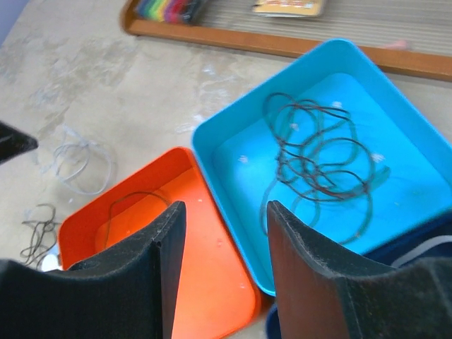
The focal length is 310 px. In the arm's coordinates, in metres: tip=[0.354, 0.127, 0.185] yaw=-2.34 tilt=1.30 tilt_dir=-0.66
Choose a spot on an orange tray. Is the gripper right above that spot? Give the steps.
Orange tray: at (206, 283)
Where the gripper would land: (293, 252)
Error right in the image ≈ -0.093 m
Error up in the image ≈ -0.027 m
Image right, in the arm's axes = (cos(yaw), sin(yaw)) = (cos(-2.34), sin(-2.34)) = (-0.696, -0.718)
Image up, in the arm's axes = (-sin(yaw), cos(yaw)) = (0.718, -0.696)
Move = error right × image right + error up × image up = -0.093 × (-0.696, -0.718) + (-0.027) × (0.718, -0.696) = (0.045, 0.086) m
Goal = tip + move = (0.354, 0.127) + (0.045, 0.086) = (0.399, 0.213) m
Distance to move = √(0.045² + 0.086²) = 0.097 m
Lined up (within 0.02 m)? 0.097 ≥ 0.02, so no
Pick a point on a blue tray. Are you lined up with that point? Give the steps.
Blue tray: at (432, 141)
Where the gripper would land: (293, 252)
Error right in the image ≈ 0.127 m
Error up in the image ≈ 0.076 m
Image right, in the arm's axes = (cos(yaw), sin(yaw)) = (cos(-2.34), sin(-2.34)) = (-0.696, -0.718)
Image up, in the arm's axes = (-sin(yaw), cos(yaw)) = (0.718, -0.696)
Move = error right × image right + error up × image up = 0.127 × (-0.696, -0.718) + 0.076 × (0.718, -0.696) = (-0.034, -0.144) m
Goal = tip + move = (0.354, 0.127) + (-0.034, -0.144) = (0.320, -0.017) m
Distance to move = √((-0.034)² + (-0.144)²) = 0.148 m
Lined up (within 0.02 m)? 0.148 ≥ 0.02, so no
